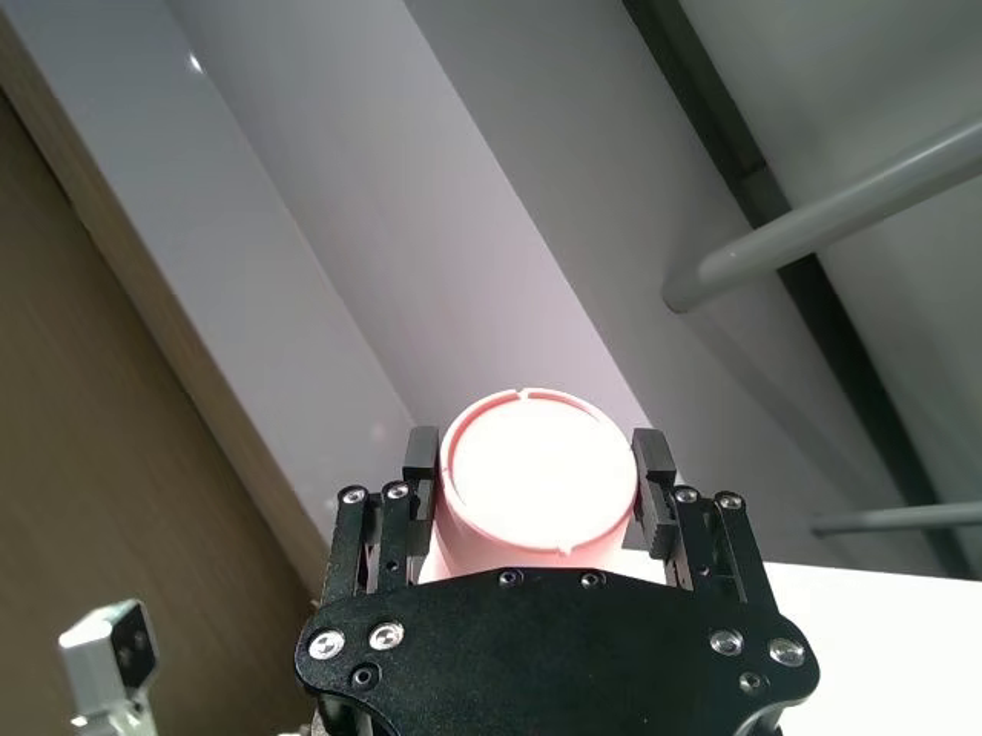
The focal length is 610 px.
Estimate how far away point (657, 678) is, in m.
0.10
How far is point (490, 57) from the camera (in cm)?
69.2
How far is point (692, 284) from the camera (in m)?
0.70
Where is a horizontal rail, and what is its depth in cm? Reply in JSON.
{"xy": [949, 160], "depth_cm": 48.3}
